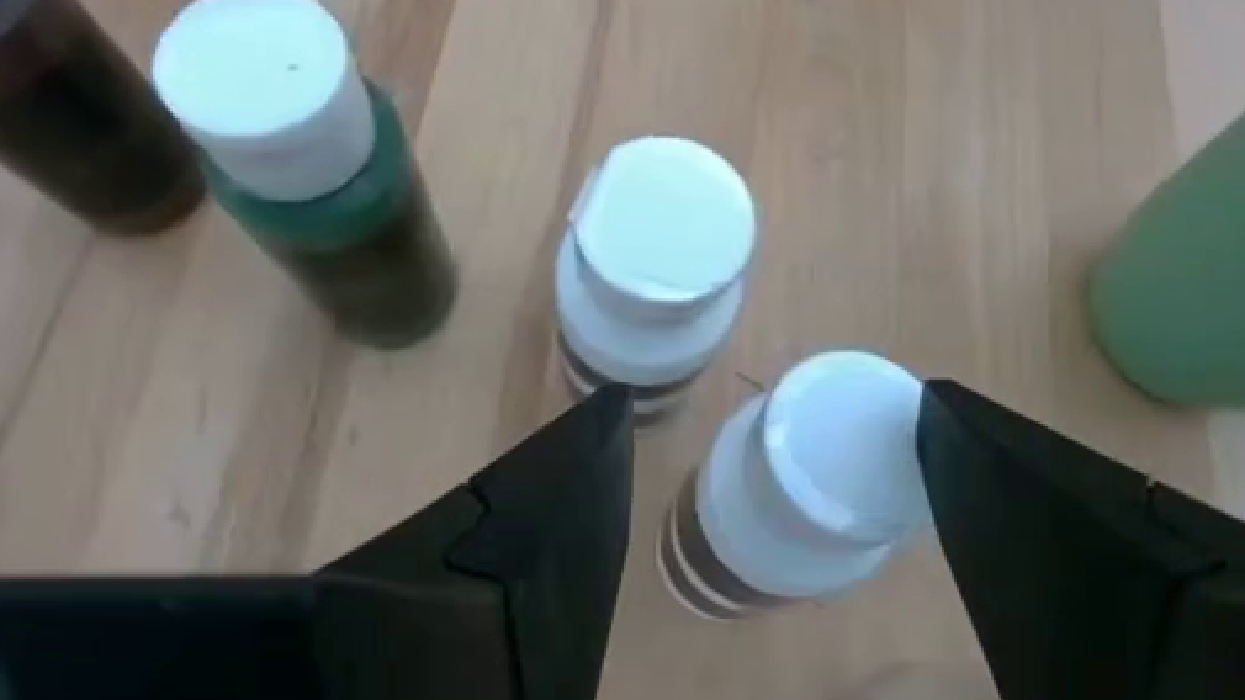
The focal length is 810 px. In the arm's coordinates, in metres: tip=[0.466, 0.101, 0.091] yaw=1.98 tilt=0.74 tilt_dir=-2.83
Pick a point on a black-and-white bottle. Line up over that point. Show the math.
Black-and-white bottle: at (797, 476)
Going straight down, the gripper lands at: (776, 415)
Gap right in the image ≈ 0.000 m
Gap up in the image ≈ -0.009 m
Image right, in the arm's axes = (cos(yaw), sin(yaw)) = (cos(1.98), sin(1.98)) = (-0.398, 0.917)
Image up, in the arm's axes = (-sin(yaw), cos(yaw)) = (-0.917, -0.398)
Move = gap right × image right + gap up × image up = 0.000 × (-0.398, 0.917) + (-0.009) × (-0.917, -0.398) = (0.008, 0.004) m
Goal = tip + move = (0.466, 0.101) + (0.008, 0.004) = (0.474, 0.105) m
Length of the move = √(0.008² + 0.004²) = 0.009 m
Already lined up (within 0.02 m)? 0.009 < 0.02, so yes
